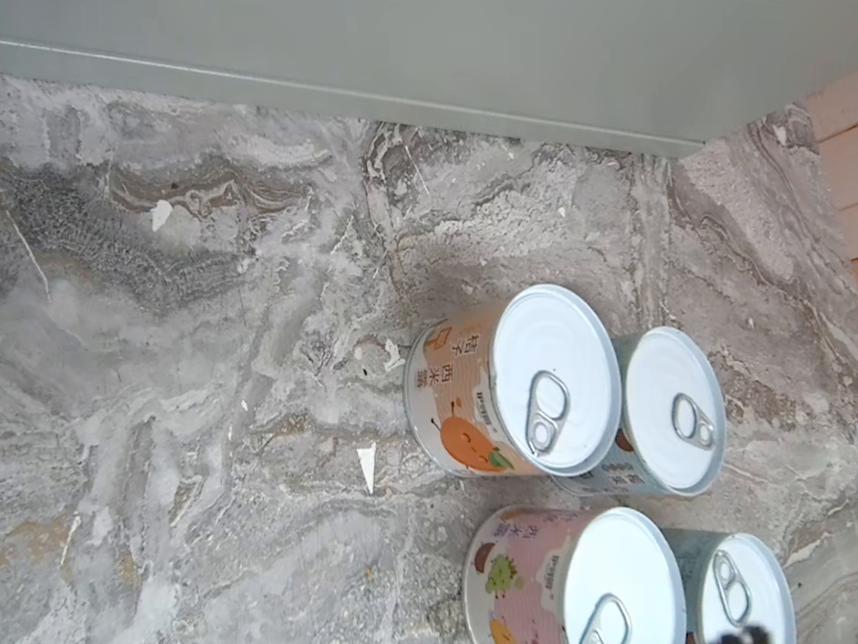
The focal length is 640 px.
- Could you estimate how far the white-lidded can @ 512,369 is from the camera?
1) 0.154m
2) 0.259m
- 2
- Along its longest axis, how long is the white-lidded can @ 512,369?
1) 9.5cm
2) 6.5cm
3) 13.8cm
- 1
